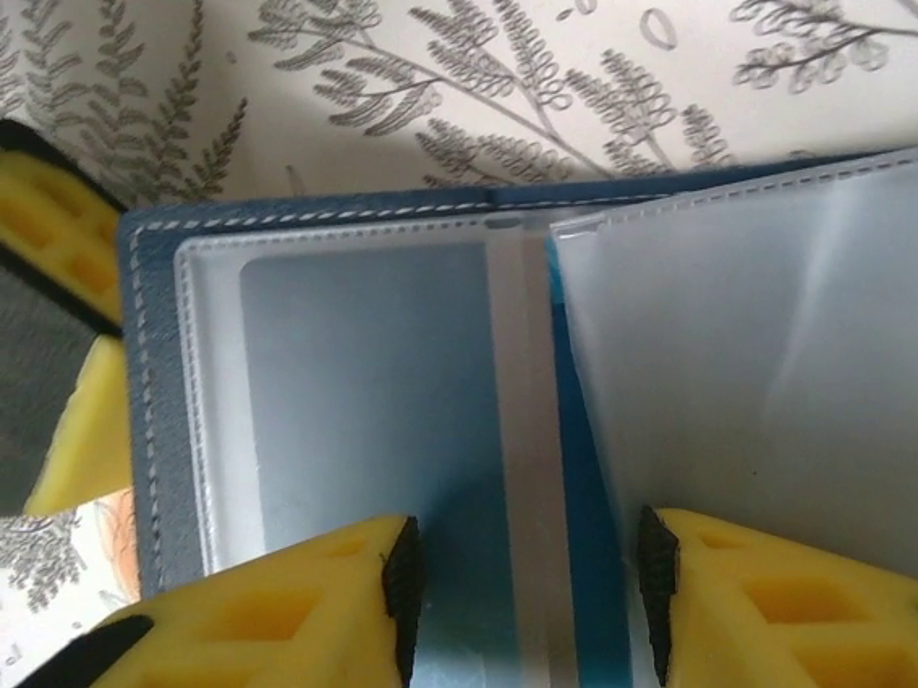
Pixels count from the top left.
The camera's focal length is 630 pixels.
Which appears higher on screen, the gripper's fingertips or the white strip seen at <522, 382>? The white strip seen at <522, 382>.
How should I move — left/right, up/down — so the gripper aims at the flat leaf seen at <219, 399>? 4.9cm to the left and 1.6cm up.
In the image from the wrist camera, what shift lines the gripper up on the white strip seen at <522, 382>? 0.1cm to the left and 2.1cm up.
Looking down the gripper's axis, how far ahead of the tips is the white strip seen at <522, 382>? 1.0cm.
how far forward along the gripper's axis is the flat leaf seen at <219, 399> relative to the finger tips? 1.4cm.
